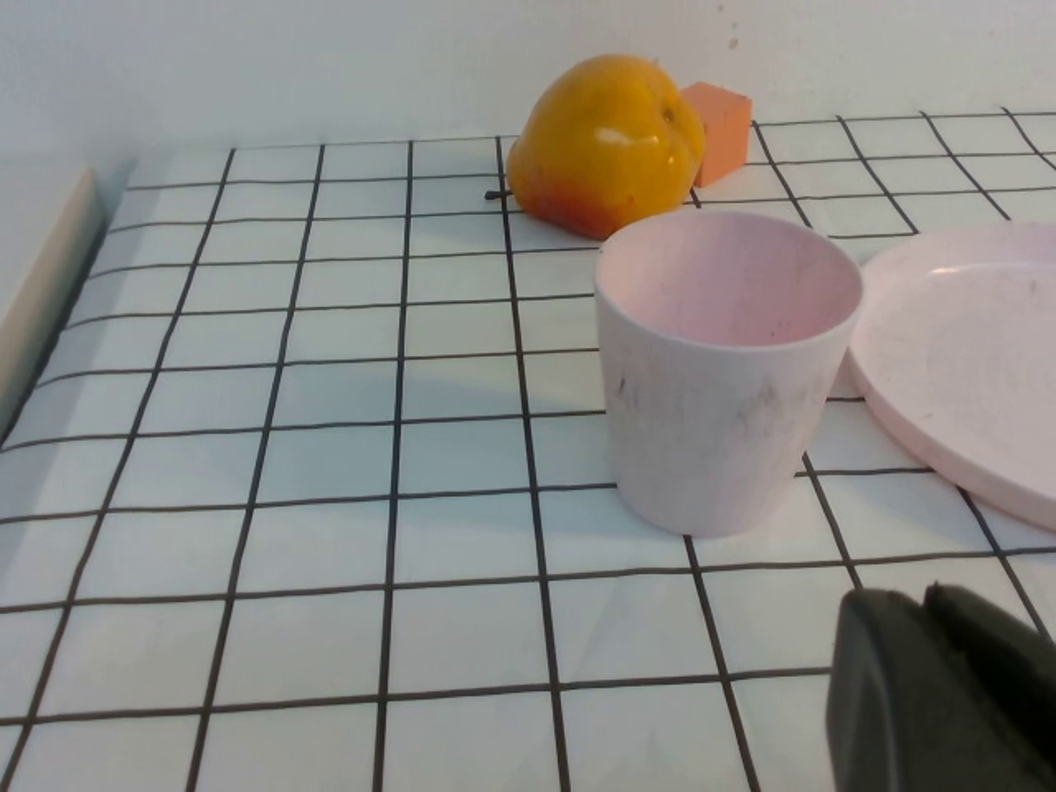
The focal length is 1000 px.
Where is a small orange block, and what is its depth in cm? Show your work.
Location: (723, 111)
Edge pixels: (715, 87), (727, 173)
Apparent span = sqrt((727 - 715)^2 + (173 - 87)^2) = 87 px
Real span ≈ 4.4 cm
Depth = focal length * real span / apparent span = 1000 * 4.4 / 87 = 50.6 cm
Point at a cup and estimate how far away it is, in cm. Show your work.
Location: (728, 309)
Edge pixels: (730, 212), (730, 533)
Apparent span = 533 - 212 = 321 px
Real span ≈ 10.3 cm
Depth = focal length * real span / apparent span = 1000 * 10.3 / 321 = 32.1 cm
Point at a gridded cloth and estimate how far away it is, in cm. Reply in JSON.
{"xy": [320, 545], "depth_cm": 32.7}
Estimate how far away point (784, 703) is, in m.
0.279
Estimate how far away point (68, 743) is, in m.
0.272
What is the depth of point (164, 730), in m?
0.275
